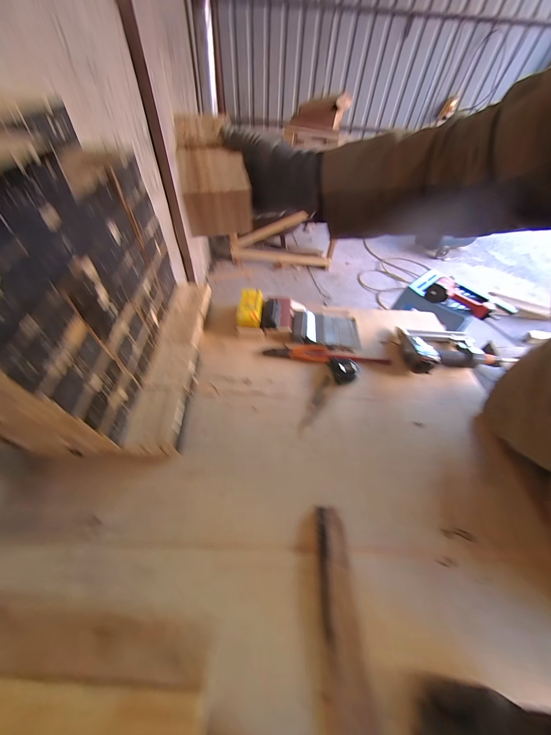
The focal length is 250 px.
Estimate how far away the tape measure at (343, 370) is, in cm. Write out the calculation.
Edges: (328, 369), (359, 369)
True size: about 7.8 cm
Size in pixels = 359 - 328 = 31 px
Depth = focal length * true size / size in pixels = 250 * 7.8 / 31 = 62.9 cm
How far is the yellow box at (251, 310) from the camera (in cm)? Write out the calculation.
Edges: (251, 288), (247, 328)
True size: about 11.4 cm
Size in pixels = sqrt((251 - 247)^2 + (328 - 288)^2) = 40 px
Depth = focal length * true size / size in pixels = 250 * 11.4 / 40 = 71.2 cm
